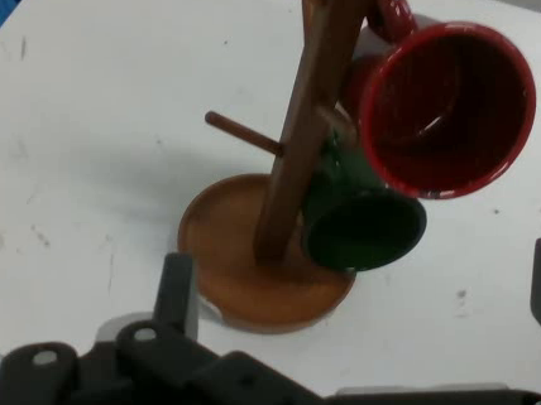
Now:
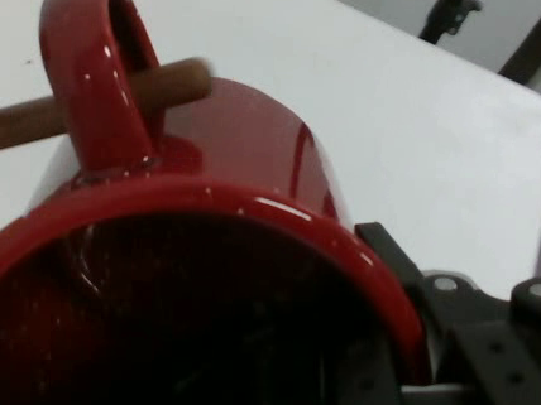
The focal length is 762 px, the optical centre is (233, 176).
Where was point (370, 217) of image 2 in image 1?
hidden
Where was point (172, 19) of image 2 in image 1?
hidden
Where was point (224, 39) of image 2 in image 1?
hidden
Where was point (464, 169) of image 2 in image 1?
hidden
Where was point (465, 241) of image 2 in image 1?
out of view
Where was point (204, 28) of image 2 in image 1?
hidden
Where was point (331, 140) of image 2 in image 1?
hidden
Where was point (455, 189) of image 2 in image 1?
hidden
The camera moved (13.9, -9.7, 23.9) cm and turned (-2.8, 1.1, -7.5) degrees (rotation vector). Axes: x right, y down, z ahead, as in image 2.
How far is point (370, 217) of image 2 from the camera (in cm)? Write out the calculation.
In image 1: hidden, so can't triangulate
Estimated depth ≈ 52.9 cm
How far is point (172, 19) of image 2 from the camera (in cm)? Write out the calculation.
In image 1: hidden, so can't triangulate
Estimated depth ≈ 58.8 cm
